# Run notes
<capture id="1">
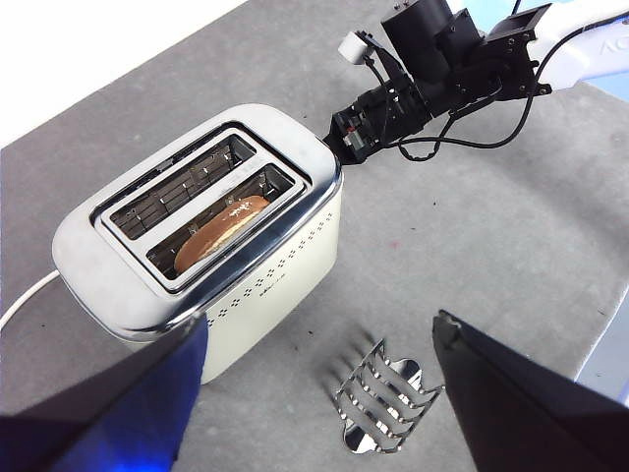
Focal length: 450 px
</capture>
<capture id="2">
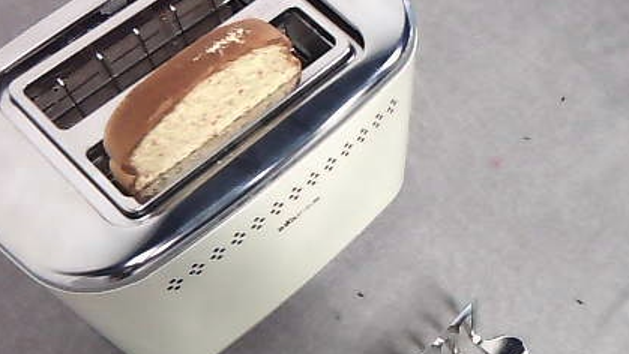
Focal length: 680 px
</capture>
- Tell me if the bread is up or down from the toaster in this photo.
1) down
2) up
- 2
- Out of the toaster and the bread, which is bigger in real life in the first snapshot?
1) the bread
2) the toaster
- 2
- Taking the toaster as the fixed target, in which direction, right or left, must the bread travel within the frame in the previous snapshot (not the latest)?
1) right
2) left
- 2
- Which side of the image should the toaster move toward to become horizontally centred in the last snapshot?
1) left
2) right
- 2
